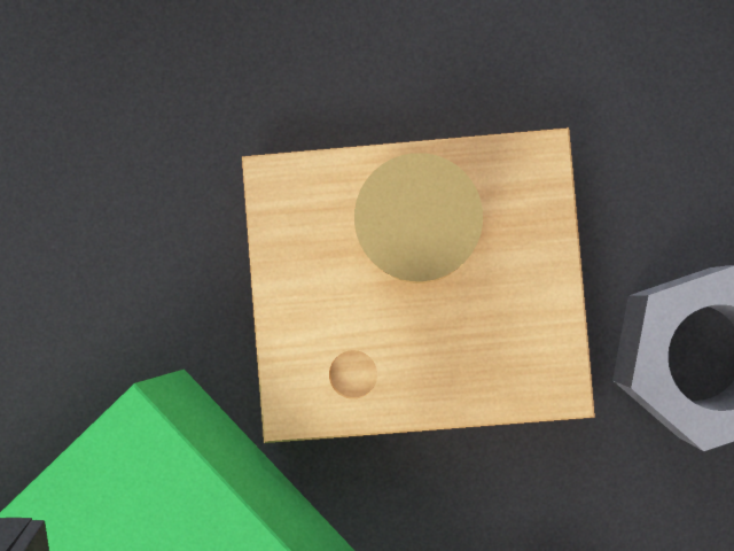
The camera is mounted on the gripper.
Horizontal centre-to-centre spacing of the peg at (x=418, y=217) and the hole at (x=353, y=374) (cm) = 4.0 cm
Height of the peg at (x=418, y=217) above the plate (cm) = 2.1 cm
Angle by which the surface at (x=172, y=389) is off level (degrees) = 90°
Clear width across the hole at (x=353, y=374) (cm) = 1.2 cm
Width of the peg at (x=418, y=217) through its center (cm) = 2.8 cm
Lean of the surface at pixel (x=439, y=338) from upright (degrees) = 90°
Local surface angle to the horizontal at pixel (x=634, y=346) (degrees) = 89°
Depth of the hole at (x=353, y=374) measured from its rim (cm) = 0.3 cm
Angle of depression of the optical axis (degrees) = 86°
